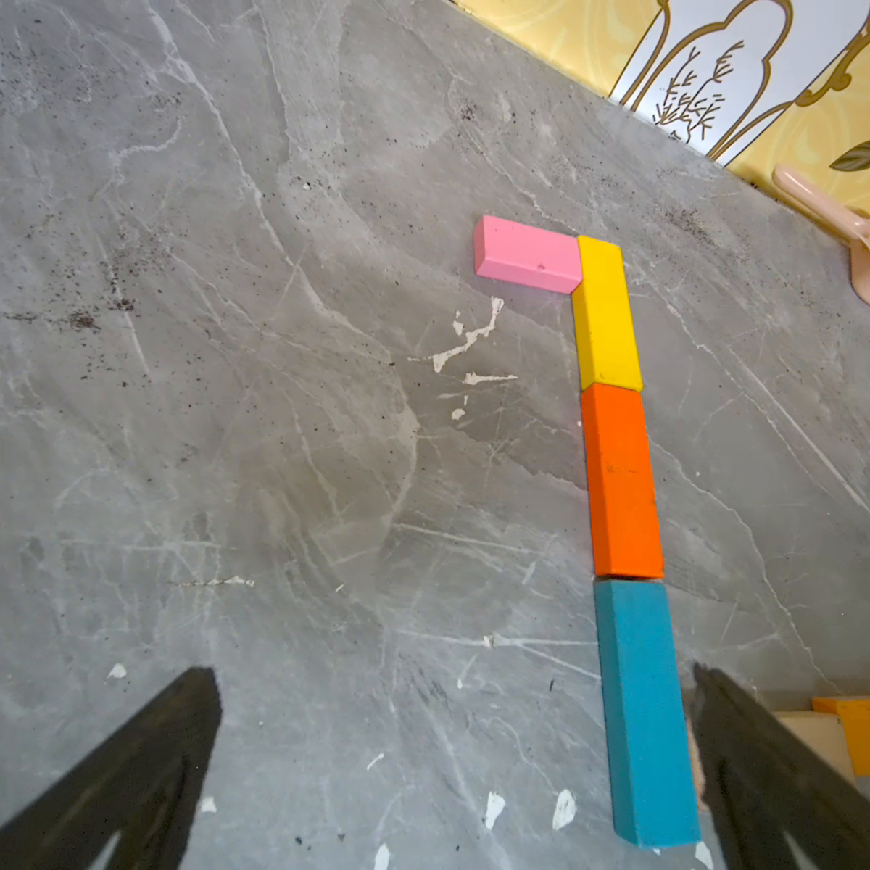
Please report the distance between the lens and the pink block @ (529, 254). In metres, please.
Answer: It's 0.267 m away.
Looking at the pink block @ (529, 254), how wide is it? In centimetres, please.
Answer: About 3.2 cm across.
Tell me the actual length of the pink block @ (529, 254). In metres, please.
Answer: Roughly 0.064 m.
